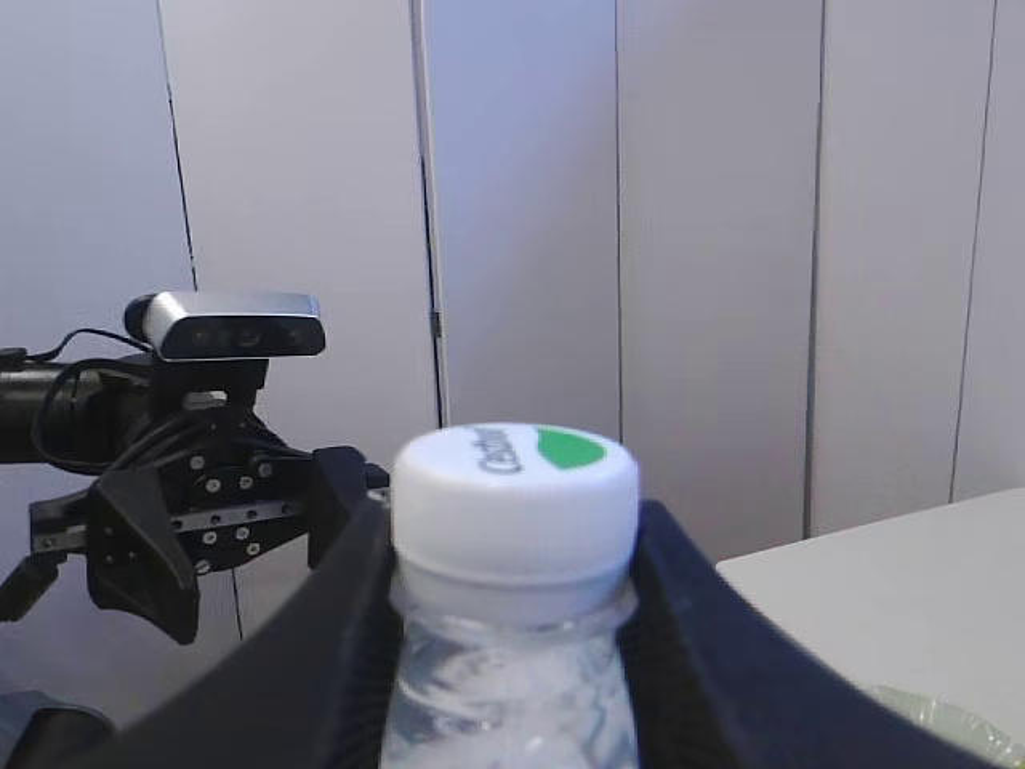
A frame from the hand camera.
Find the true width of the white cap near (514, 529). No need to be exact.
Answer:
about 3 centimetres
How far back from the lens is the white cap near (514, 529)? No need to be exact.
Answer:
about 9 centimetres
